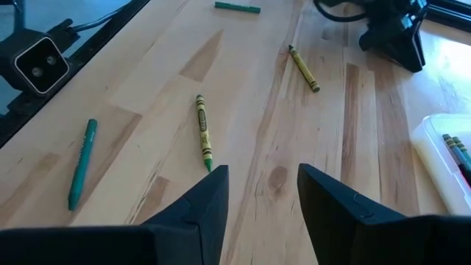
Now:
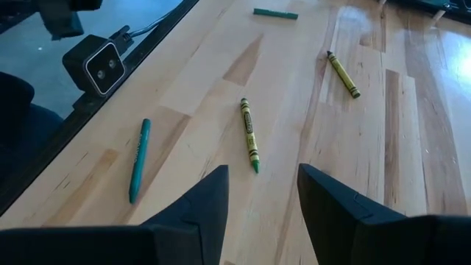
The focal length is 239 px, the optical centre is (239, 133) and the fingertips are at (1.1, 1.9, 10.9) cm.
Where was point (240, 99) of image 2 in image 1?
[195, 96]
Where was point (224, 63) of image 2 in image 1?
[181, 59]
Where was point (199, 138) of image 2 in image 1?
[150, 137]
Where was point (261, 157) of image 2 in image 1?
[215, 155]
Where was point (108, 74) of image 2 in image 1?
[47, 72]
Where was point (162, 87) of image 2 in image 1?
[113, 84]
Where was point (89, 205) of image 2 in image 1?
[22, 215]
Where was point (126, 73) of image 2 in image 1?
[71, 70]
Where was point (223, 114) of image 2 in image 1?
[177, 112]
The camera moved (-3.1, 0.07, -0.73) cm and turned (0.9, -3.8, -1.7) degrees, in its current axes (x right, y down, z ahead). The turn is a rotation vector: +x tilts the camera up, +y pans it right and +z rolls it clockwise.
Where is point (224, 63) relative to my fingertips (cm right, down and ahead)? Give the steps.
In image 1: (181, 59)
Lens distortion: small
Corrected for the turn = (181, 59) rotated by (-0.9, 3.8, 1.7) degrees = (200, 63)
Disparity in x = 200 - 224 = -24 px
Pixels from centre = 200 - 239 = -39 px
Depth = (focal length · move right - pixels from centre · move ahead) / disparity = (239 · (-3.1) - (-39) · (-0.73)) / (-24) = (-740.9 - 28.47) / (-24) = -769.37 / (-24) = 32.1 cm
Right of the camera = (x - centre x) · depth / focal length = (224 - 239) · 32.1 / 239 = -2.0 cm
Down from the camera = (y - centre y) · depth / focal length = (63 - 133) · 32.1 / 239 = -9.4 cm
Offset = (right, down, depth) - fingertips = (-2.0, -9.4, 32.1) - (1.1, 1.9, 10.9) = (-3.1, -11.3, 21.2) cm
If I closed now, would that point be between the fingertips? no
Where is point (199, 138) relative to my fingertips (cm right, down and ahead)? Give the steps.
In image 1: (150, 137)
Lens distortion: small
Corrected for the turn = (150, 137) rotated by (-0.9, 3.8, 1.7) degrees = (167, 138)
Disparity in x = 167 - 199 = -32 px
Pixels from centre = 167 - 239 = -72 px
Depth = (focal length · move right - pixels from centre · move ahead) / disparity = (239 · (-3.1) - (-72) · (-0.73)) / (-32) = (-740.9 - 52.56) / (-32) = -793.46 / (-32) = 24.8 cm
Right of the camera = (x - centre x) · depth / focal length = (199 - 239) · 24.8 / 239 = -4.2 cm
Down from the camera = (y - centre y) · depth / focal length = (138 - 133) · 24.8 / 239 = 0.5 cm
Offset = (right, down, depth) - fingertips = (-4.2, 0.5, 24.8) - (1.1, 1.9, 10.9) = (-5.3, -1.4, 13.9) cm
If I closed now, would that point be between the fingertips? no
